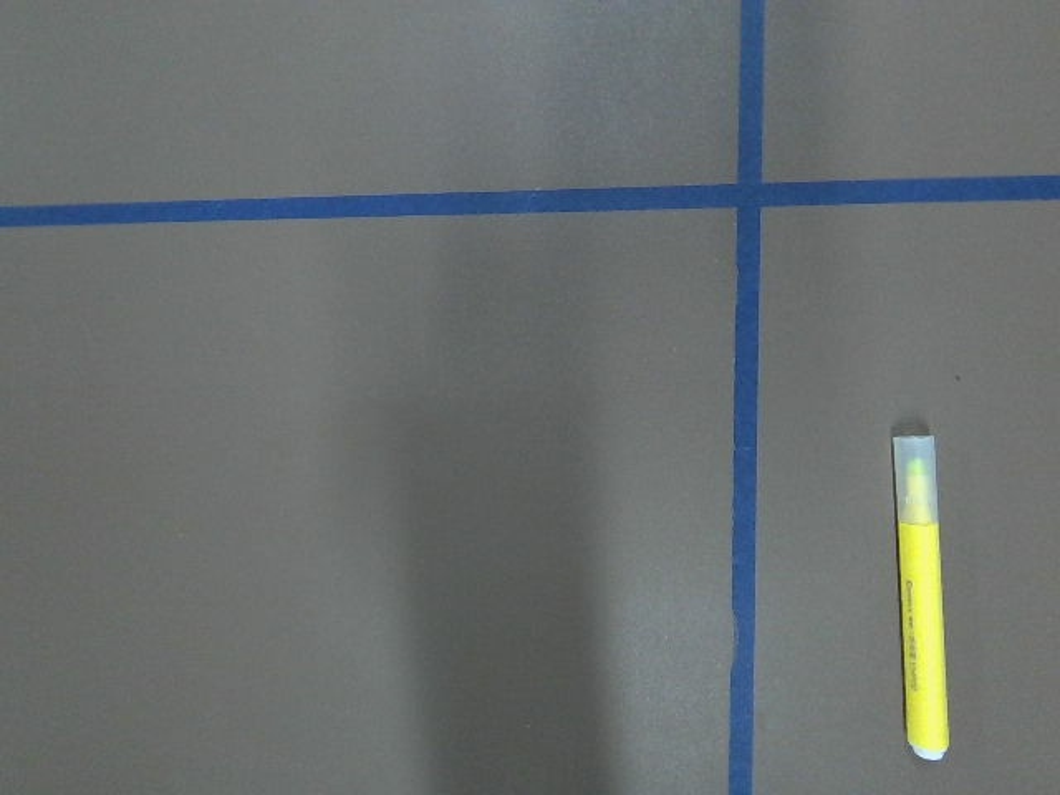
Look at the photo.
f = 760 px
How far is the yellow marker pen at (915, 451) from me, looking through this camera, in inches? 12.7
